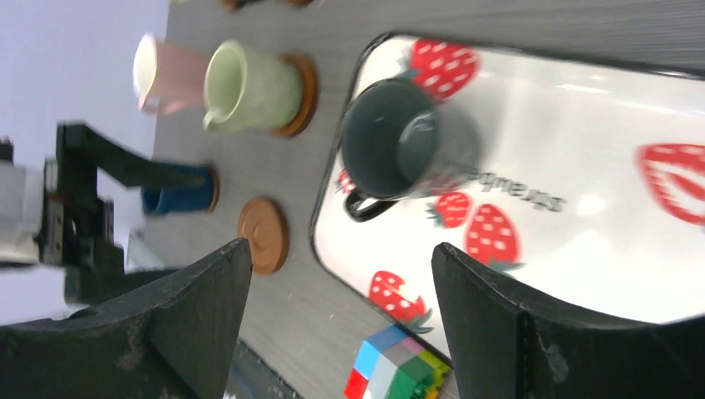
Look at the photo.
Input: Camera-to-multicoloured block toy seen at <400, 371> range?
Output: 29.4 cm
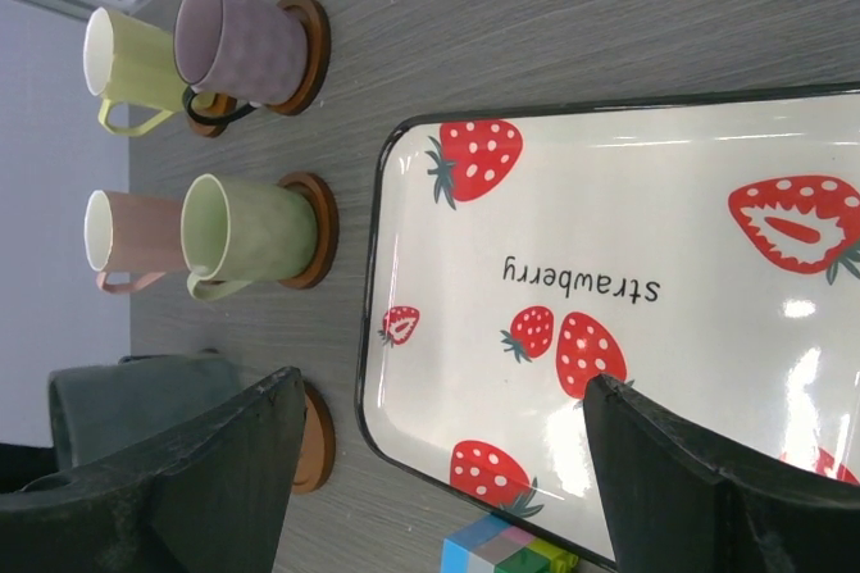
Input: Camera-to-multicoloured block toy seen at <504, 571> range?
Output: 31.2 cm
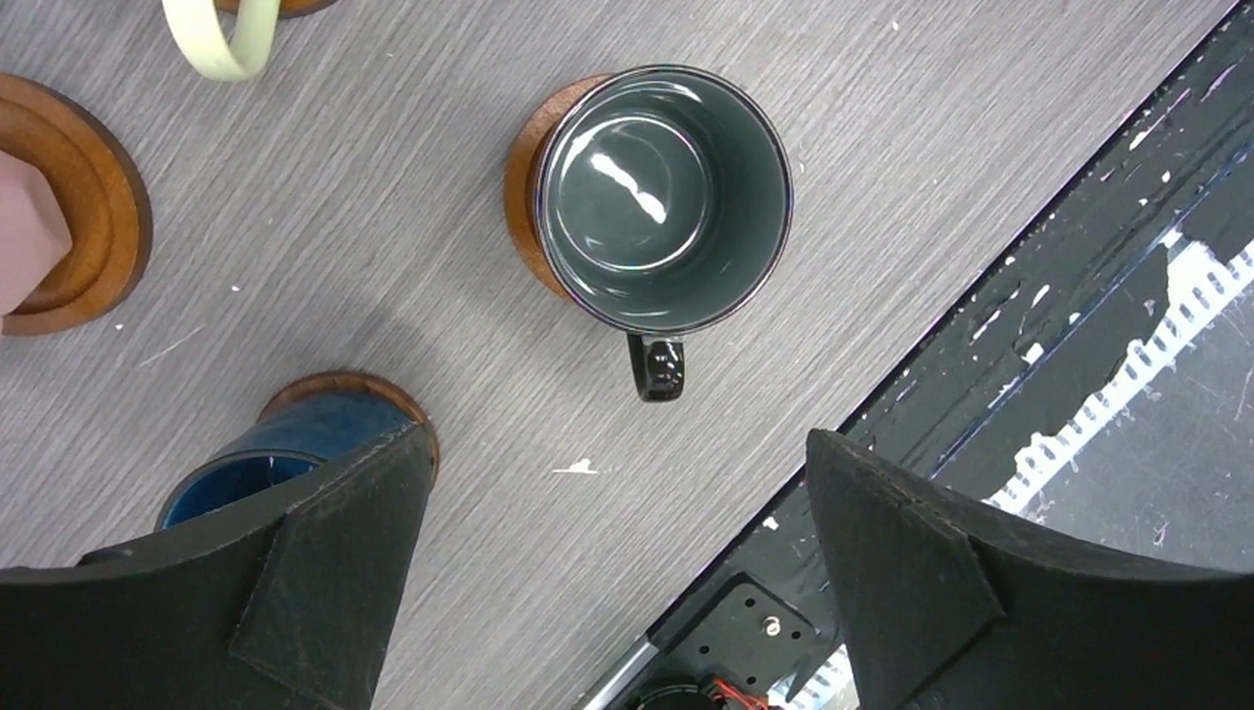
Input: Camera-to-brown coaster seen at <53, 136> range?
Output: 26.1 cm
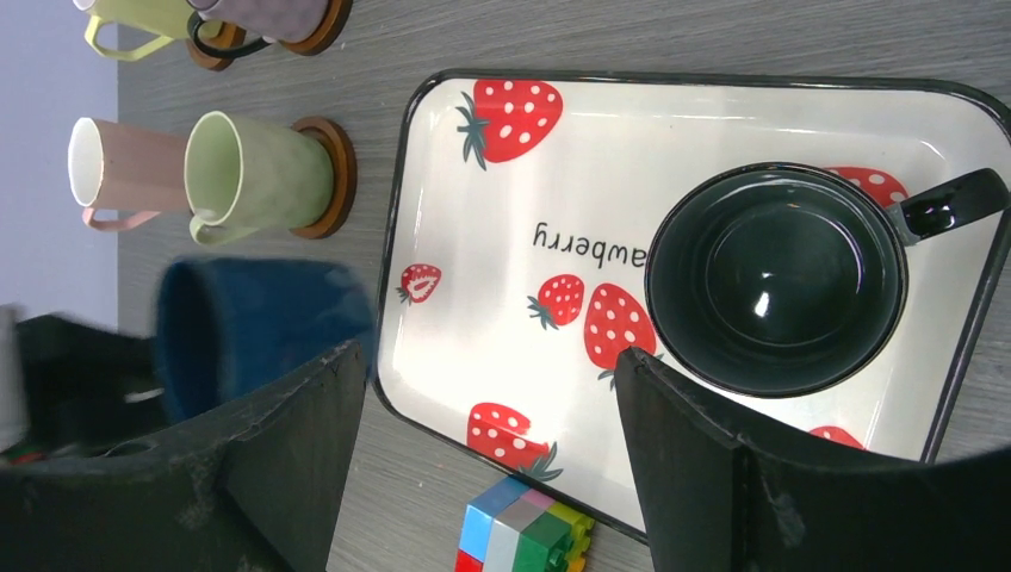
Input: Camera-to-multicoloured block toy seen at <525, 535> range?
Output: 29.5 cm
